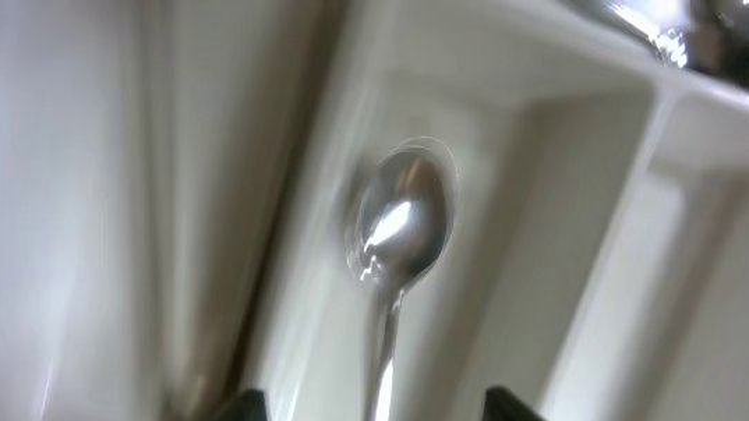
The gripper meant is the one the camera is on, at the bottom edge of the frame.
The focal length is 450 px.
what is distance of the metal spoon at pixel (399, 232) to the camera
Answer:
Roughly 20.0 centimeters
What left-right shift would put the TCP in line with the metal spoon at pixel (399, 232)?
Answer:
Right by 1.0 centimeters
